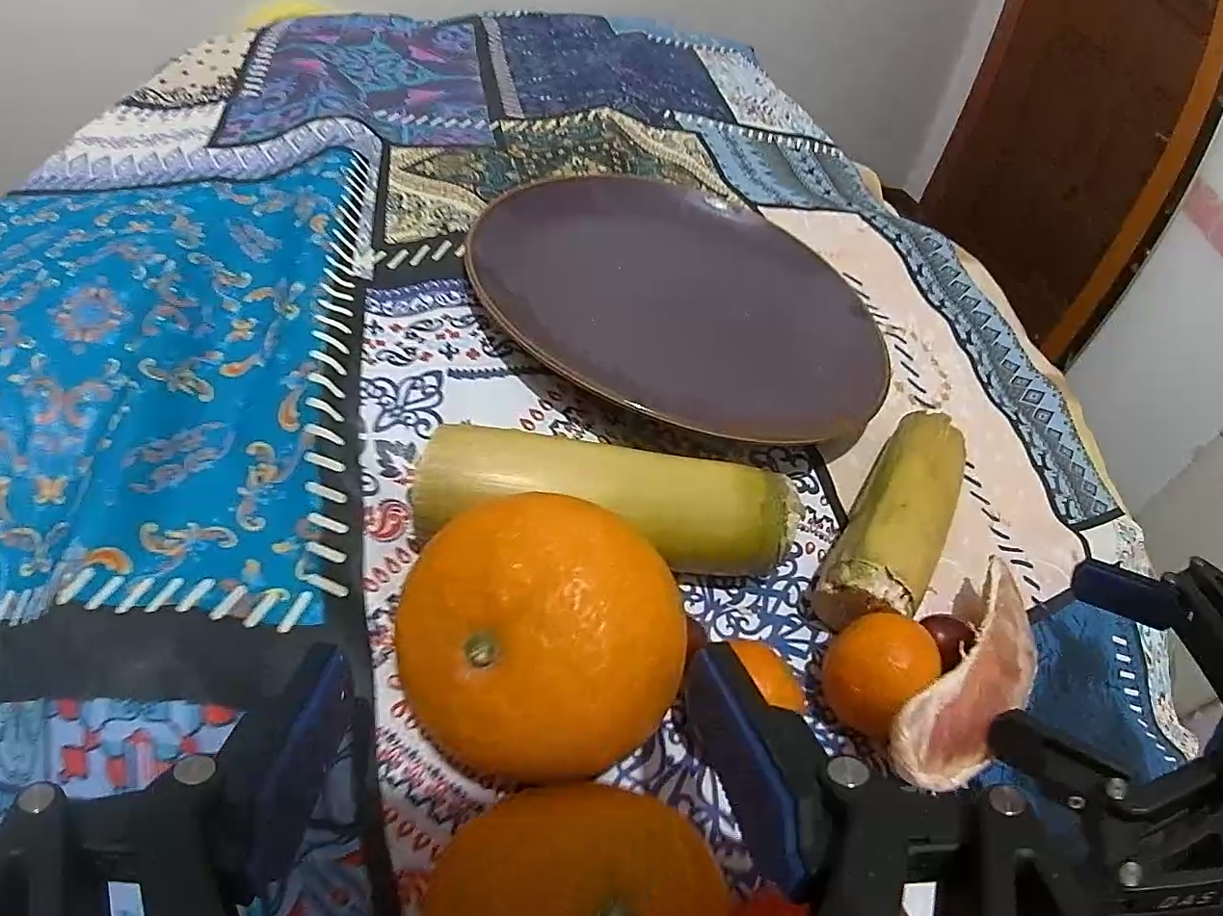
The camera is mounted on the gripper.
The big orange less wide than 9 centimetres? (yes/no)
Yes

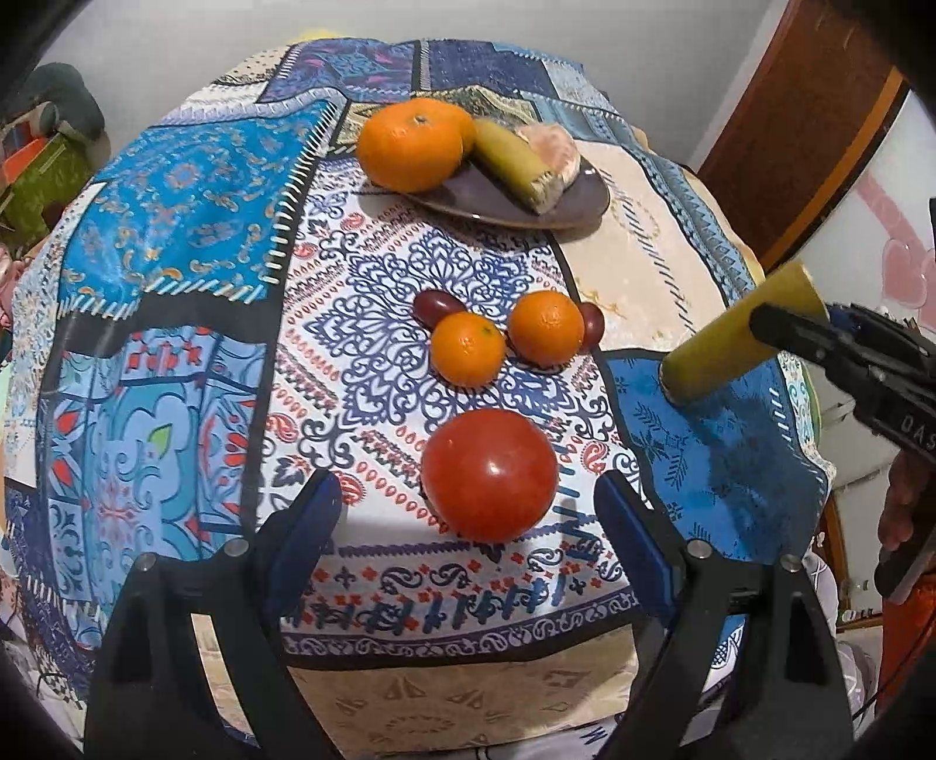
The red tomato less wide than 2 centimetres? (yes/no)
No

